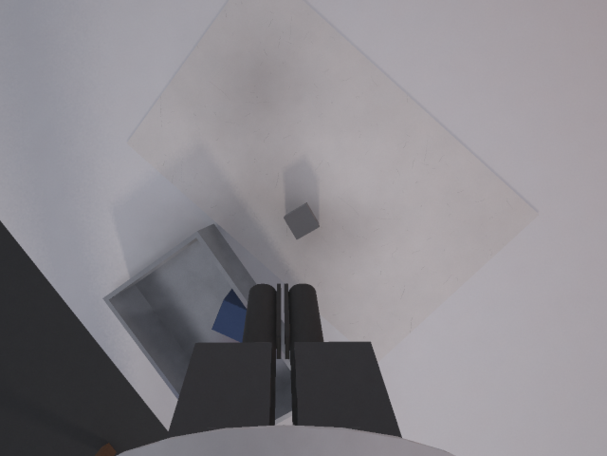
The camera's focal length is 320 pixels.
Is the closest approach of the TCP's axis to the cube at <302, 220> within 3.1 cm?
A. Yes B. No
B.
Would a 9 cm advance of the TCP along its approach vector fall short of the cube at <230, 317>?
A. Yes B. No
A.
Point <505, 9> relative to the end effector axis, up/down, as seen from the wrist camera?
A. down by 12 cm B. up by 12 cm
B.
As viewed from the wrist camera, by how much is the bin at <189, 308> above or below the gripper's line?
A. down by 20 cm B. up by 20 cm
A.
